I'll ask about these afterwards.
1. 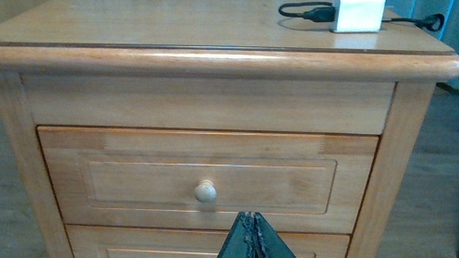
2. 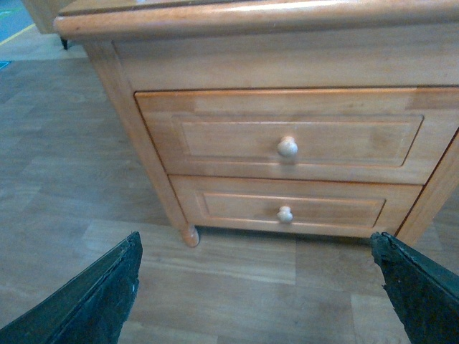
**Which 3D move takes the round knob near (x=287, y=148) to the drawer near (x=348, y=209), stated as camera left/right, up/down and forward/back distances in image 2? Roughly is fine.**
118 millimetres to the right, then 89 millimetres down, then 101 millimetres forward

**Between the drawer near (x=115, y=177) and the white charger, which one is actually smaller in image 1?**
the white charger

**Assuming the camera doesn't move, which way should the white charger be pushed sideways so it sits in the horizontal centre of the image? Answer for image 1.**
left

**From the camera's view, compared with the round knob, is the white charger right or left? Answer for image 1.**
right

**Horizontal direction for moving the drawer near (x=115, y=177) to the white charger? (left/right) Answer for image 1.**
right

